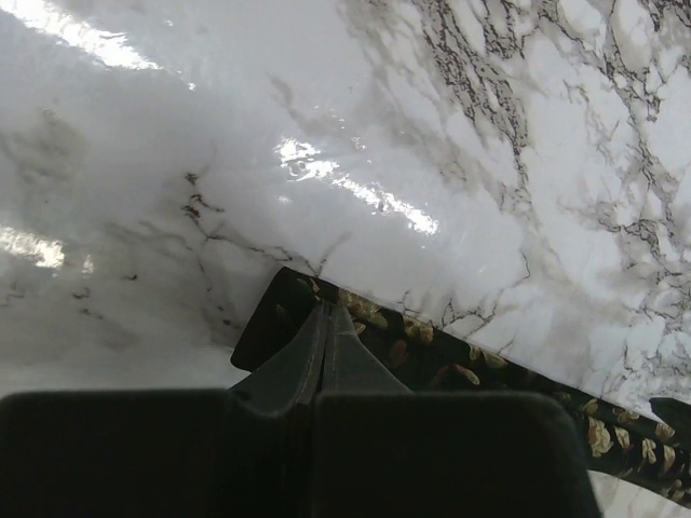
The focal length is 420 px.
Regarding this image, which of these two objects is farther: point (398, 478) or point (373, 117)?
point (373, 117)

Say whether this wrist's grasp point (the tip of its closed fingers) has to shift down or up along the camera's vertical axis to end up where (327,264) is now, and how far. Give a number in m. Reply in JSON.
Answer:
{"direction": "up", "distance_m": 0.018}

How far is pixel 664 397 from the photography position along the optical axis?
310 millimetres

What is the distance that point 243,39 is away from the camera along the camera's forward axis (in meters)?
0.120

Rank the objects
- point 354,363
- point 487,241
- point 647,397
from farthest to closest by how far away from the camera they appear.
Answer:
point 647,397 → point 487,241 → point 354,363

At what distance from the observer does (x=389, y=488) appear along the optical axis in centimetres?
2.9

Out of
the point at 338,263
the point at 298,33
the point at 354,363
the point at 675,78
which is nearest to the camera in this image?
the point at 354,363

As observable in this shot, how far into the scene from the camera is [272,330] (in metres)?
0.151

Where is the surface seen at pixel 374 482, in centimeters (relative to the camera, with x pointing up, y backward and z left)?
(-1.5, -2.9, -0.2)

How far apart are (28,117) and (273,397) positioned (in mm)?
95

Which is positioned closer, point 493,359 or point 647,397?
point 493,359

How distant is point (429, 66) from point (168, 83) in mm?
87

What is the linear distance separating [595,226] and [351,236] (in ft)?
0.459

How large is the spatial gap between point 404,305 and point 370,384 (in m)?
0.097

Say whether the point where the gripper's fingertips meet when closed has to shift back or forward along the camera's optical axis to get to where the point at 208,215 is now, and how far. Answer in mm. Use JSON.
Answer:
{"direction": "back", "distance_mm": 18}

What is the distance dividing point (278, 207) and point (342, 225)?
25mm

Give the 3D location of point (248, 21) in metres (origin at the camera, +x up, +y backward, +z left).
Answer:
(0.069, -0.120, 0.028)

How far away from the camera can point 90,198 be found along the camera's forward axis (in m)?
0.116

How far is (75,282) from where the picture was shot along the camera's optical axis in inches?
4.74

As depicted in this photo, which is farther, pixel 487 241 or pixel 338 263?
pixel 487 241

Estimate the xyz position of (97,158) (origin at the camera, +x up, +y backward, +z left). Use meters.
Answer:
(0.029, -0.114, 0.068)

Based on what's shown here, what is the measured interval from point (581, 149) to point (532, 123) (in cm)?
3.6

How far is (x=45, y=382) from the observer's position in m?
0.125

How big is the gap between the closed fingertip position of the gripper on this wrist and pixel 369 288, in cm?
2.4

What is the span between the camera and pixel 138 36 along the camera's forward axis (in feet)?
0.359

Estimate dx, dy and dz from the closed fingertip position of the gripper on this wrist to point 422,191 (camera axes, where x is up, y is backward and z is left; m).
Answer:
(0.047, -0.014, -0.035)

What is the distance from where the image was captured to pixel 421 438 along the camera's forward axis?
31 mm
